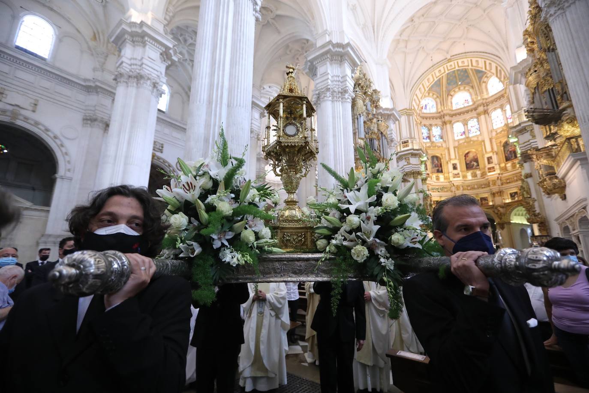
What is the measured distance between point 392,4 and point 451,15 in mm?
7862

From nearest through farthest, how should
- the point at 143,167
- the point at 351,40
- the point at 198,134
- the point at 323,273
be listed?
1. the point at 323,273
2. the point at 198,134
3. the point at 143,167
4. the point at 351,40

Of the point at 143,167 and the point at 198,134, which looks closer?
the point at 198,134

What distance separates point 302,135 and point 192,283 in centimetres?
238

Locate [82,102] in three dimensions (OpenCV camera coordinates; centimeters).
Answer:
(-964, -428, 1293)

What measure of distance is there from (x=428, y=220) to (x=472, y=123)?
3130 centimetres

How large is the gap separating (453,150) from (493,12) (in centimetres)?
1147

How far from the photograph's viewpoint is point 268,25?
16.1m

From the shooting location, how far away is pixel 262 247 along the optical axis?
2162 millimetres

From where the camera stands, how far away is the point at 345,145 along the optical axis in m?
10.6

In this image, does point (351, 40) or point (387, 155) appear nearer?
point (351, 40)

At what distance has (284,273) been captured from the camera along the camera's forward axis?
2070 mm

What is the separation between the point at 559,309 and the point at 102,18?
18.2 meters

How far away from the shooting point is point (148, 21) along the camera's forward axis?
9.48 metres

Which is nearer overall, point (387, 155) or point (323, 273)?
point (323, 273)

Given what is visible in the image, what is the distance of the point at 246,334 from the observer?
4.31 meters

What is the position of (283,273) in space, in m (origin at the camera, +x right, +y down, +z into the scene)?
(-0.08, 0.56, 2.08)

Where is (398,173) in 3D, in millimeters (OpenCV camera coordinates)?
(833, -188, 2287)

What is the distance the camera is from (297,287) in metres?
5.86

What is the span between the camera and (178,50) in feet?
54.5

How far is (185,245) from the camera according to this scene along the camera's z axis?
1.87 m

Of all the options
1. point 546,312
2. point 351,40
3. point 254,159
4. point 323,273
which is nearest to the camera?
point 323,273

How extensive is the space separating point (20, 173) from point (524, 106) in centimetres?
2665
